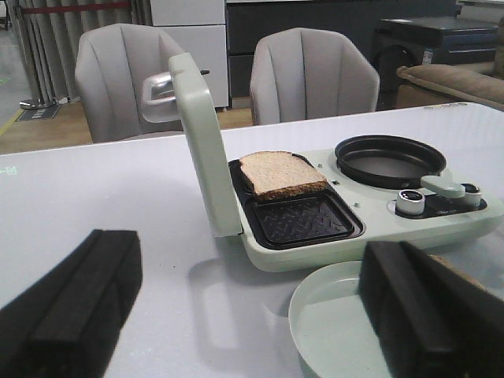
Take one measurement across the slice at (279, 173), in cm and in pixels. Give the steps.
True size ≈ 10.6 cm
Opposite edges: (246, 179), (313, 167)
Size in pixels = √((313 - 246)² + (179 - 167)²) = 68 px
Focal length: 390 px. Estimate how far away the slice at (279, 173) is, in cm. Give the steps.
Distance from the camera = focal length × true size / size in pixels = 390 × 10.6 / 68 = 60.8 cm
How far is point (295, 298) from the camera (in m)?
0.414
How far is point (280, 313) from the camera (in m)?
0.427
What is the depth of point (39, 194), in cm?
67.6
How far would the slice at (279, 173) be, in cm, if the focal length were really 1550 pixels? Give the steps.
Distance from the camera = focal length × true size / size in pixels = 1550 × 10.6 / 68 = 241.6 cm
